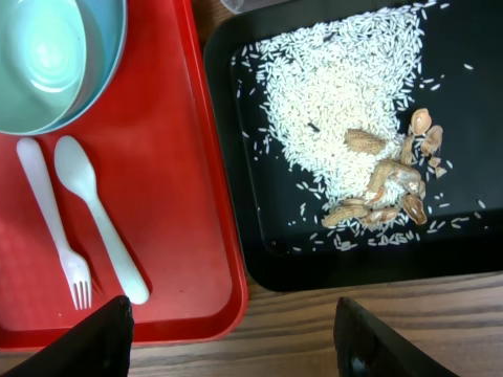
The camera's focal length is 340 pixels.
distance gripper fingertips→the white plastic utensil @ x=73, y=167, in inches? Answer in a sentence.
The gap is 9.2 in.
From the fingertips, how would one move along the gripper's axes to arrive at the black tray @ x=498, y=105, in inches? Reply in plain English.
6.9 in right, 1.1 in up and 6.1 in forward from the fingertips.
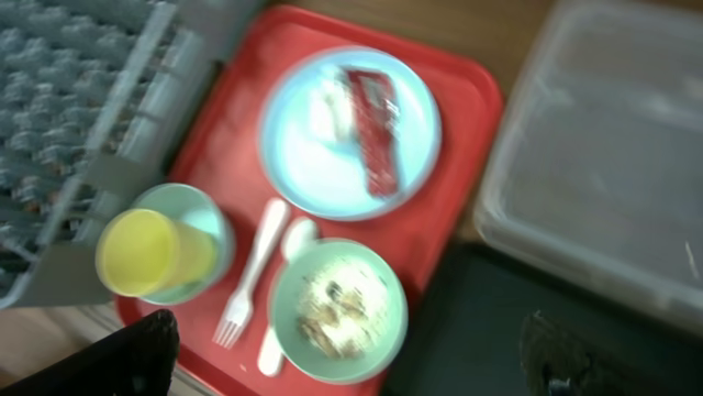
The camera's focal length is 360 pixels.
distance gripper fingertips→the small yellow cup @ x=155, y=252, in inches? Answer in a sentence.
The gap is 11.8 in.
